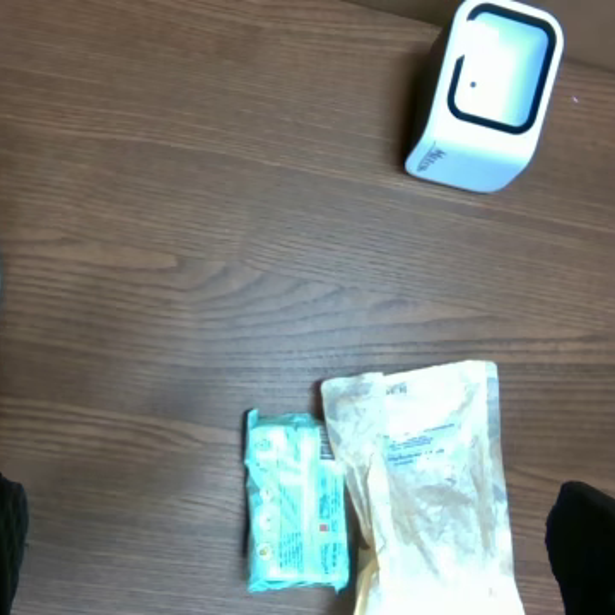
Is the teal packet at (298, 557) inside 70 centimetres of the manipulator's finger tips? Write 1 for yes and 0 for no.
1
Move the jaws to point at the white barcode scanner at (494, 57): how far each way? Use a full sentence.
Move 15.9 centimetres to the right and 6.0 centimetres up to align with the white barcode scanner at (494, 57).
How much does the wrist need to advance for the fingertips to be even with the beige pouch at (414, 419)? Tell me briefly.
27.2 centimetres or so.
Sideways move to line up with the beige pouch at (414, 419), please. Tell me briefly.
Around 10.0 centimetres to the right.
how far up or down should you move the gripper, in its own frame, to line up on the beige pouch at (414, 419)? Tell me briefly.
Shift 18.9 centimetres down.
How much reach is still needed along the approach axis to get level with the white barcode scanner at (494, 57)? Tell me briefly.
Approximately 38.4 centimetres.
